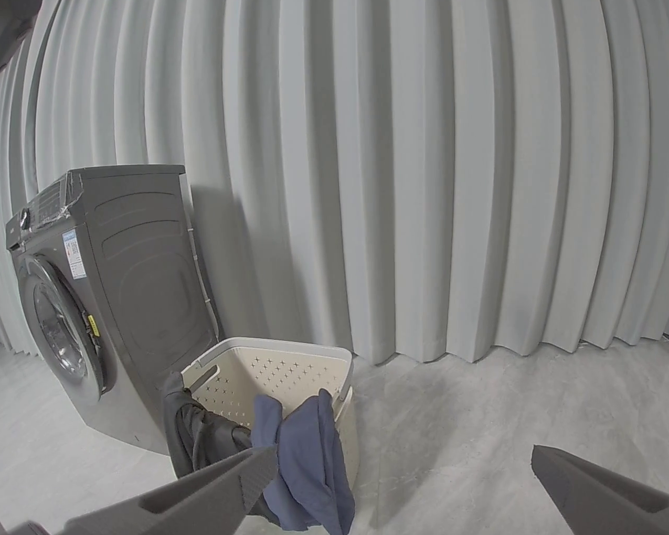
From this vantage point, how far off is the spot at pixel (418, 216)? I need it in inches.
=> Around 34.4 in.
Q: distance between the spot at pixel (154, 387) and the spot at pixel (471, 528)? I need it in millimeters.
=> Around 887 mm.
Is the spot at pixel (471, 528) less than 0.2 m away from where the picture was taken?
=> No.
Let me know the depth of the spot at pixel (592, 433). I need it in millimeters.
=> Around 486 mm.
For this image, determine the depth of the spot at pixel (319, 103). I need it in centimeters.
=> Around 85.2 cm.
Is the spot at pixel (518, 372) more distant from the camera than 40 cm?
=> Yes.
